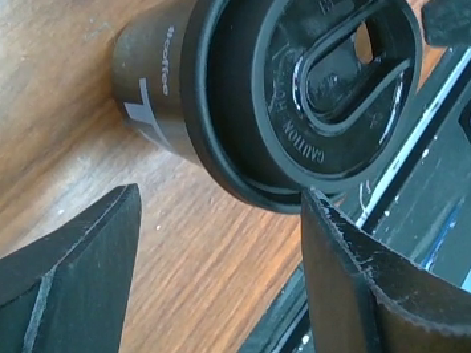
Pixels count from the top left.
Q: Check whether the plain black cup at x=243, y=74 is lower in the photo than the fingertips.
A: no
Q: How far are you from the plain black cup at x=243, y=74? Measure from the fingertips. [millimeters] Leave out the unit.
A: 37
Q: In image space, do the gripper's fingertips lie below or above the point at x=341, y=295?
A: above
